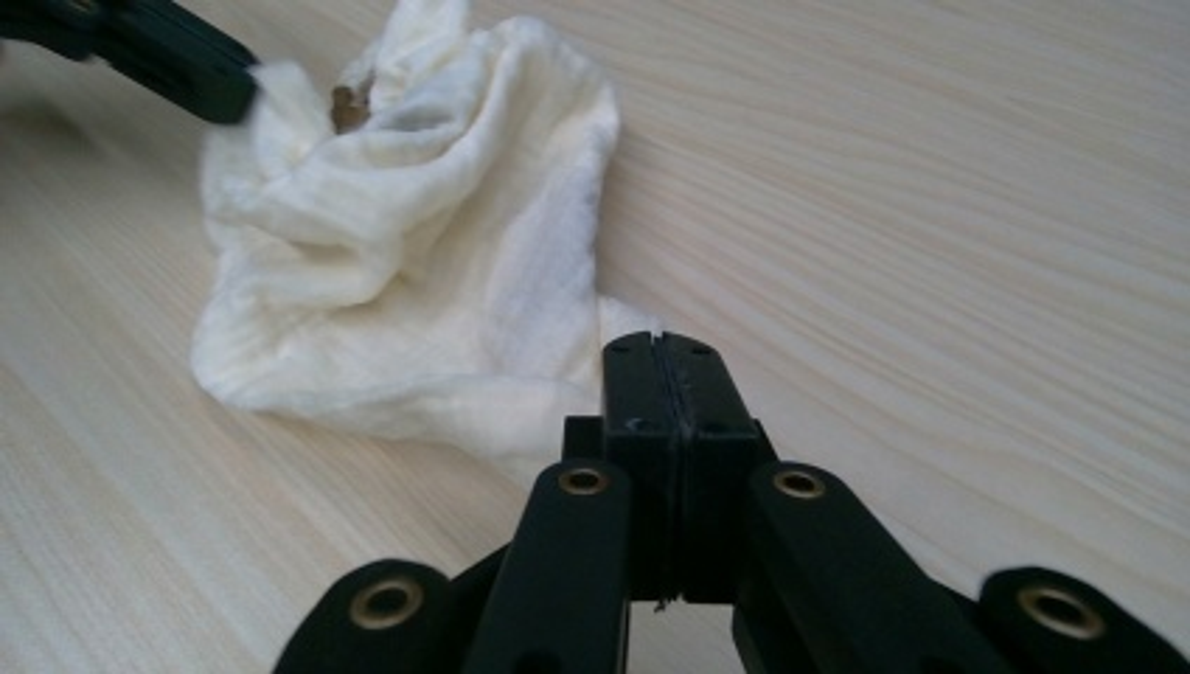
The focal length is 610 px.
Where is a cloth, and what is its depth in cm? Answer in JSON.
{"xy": [411, 318], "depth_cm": 18.7}
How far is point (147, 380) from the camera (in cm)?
18.2
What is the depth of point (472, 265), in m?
0.196
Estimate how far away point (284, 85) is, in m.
0.209
